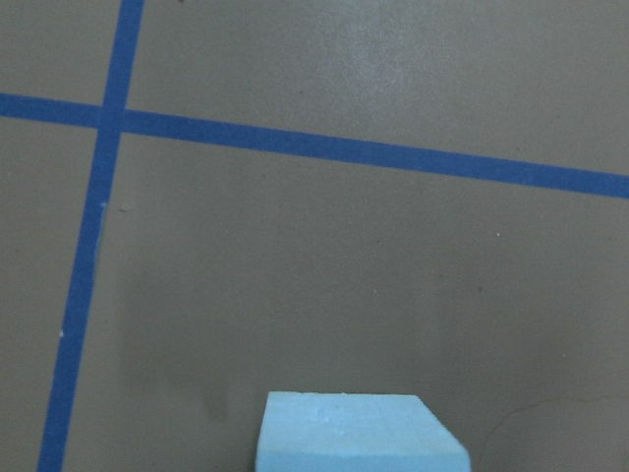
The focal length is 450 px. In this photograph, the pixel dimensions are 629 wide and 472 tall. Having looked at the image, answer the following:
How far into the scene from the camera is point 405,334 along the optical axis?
188mm

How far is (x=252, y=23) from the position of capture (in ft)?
0.64

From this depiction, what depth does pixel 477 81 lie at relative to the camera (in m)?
0.20

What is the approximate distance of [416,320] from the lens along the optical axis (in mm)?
189

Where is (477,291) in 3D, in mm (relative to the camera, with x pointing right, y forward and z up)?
(68, 190, -24)

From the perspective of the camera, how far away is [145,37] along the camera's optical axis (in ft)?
0.64

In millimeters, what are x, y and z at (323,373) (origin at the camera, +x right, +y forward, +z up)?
(4, 186, -57)

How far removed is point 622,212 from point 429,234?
0.08 metres

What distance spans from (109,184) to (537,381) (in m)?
0.20

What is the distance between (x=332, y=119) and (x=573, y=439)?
0.17 metres

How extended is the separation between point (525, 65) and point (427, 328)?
0.400 ft

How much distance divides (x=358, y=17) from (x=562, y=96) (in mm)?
95

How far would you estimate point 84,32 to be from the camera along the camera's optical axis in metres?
0.19

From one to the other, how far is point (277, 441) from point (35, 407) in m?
0.11

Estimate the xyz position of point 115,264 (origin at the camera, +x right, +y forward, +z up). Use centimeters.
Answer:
(-8.2, 18.6, -1.2)

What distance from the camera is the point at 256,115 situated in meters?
0.19

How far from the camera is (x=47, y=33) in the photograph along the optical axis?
18.8 cm

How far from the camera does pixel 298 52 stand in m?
0.20
